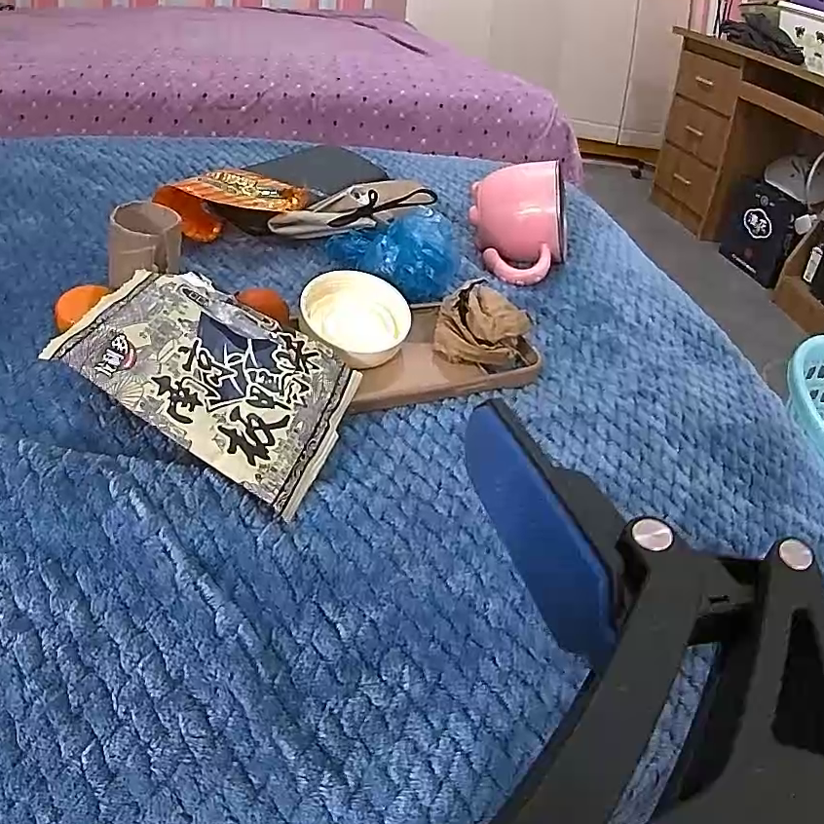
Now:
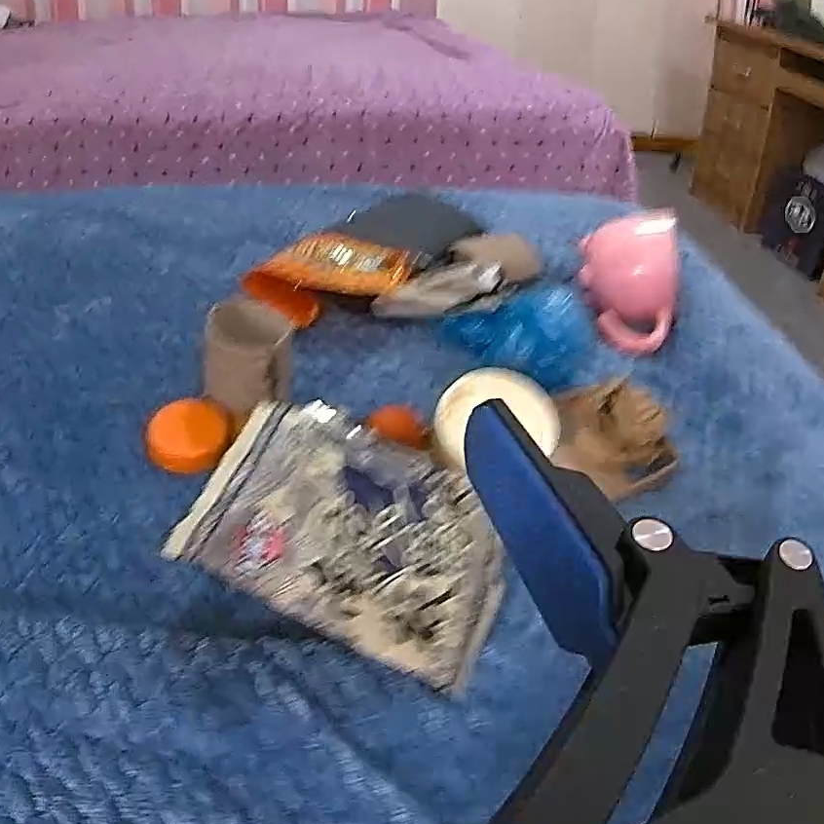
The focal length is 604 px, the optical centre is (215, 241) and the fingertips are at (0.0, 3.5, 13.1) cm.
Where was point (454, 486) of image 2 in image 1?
[303, 346]
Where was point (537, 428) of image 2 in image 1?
[393, 316]
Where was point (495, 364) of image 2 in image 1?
[364, 269]
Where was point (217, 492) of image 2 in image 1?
[90, 319]
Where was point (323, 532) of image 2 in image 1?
[176, 358]
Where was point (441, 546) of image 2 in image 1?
[281, 387]
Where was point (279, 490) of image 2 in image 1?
[141, 323]
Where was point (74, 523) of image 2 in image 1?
out of view
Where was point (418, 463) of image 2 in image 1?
[273, 324]
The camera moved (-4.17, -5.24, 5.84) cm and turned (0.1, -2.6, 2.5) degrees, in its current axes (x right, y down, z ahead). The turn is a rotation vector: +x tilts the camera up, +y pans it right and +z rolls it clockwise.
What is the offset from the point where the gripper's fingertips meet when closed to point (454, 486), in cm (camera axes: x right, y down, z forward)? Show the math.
Match in image 1: (303, 346)
Lens distortion: too large to triangulate
Depth by eye ≈ 21.6 cm
Right of the camera ≈ 9.7 cm
Down from the camera ≈ 9.9 cm
From the fingertips = (right, down, depth) − fingertips = (9.7, 9.9, 21.6) − (0.0, 3.5, 13.1) = (9.7, 6.4, 8.5) cm
Between the fingers? no
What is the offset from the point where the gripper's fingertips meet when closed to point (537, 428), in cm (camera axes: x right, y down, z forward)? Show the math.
Match in image 1: (393, 316)
Lens distortion: too large to triangulate
Depth by eye ≈ 24.9 cm
Right of the camera ≈ 15.4 cm
Down from the camera ≈ 8.9 cm
From the fingertips = (right, down, depth) − fingertips = (15.4, 8.9, 24.9) − (0.0, 3.5, 13.1) = (15.4, 5.4, 11.8) cm
Between the fingers? no
